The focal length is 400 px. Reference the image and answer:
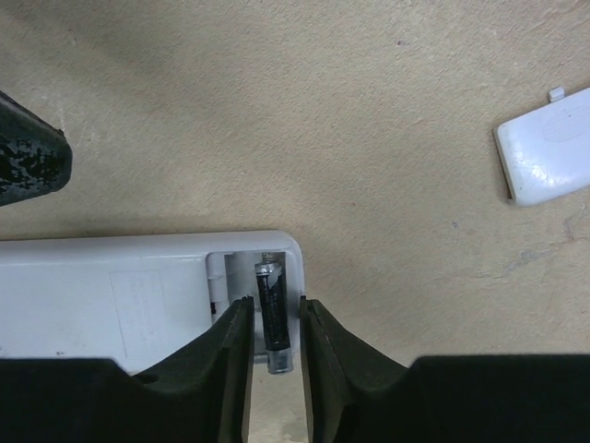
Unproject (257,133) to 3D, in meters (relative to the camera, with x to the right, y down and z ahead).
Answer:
(-0.013, -0.031, 0.143)

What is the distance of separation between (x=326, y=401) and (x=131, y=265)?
0.298 feet

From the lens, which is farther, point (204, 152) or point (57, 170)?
point (204, 152)

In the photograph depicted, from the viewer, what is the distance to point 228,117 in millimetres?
140

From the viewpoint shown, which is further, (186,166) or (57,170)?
(186,166)

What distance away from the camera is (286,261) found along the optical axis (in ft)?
0.478

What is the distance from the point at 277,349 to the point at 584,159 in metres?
0.133

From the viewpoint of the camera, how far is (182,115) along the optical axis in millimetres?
139

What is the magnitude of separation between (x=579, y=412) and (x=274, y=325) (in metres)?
0.121

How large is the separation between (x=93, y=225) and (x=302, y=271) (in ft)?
0.268

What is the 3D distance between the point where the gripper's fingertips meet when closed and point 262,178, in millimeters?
45

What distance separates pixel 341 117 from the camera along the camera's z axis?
0.470 feet

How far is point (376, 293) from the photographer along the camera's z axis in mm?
169

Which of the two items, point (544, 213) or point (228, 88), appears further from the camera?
point (544, 213)

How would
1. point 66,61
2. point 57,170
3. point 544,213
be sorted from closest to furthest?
point 57,170 < point 66,61 < point 544,213

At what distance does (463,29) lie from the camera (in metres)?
0.136

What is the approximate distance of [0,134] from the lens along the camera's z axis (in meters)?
0.067

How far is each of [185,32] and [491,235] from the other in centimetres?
13.8

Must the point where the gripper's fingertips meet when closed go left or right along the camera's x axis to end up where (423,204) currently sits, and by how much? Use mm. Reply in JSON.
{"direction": "right", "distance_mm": 56}

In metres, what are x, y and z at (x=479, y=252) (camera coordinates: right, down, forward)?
(0.076, 0.013, 0.166)

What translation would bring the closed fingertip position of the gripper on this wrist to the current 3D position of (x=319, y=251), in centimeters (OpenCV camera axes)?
(1.6, -1.6, 1.3)

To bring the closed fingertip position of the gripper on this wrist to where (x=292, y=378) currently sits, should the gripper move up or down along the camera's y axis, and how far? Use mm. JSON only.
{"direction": "down", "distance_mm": 44}

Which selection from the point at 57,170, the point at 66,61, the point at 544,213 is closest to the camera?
the point at 57,170

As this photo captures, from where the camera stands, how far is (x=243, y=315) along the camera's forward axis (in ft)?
0.389

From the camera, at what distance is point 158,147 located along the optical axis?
142mm

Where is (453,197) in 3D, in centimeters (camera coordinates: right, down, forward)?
(6.1, -0.9, 15.7)

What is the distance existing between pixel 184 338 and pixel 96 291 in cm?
3.6
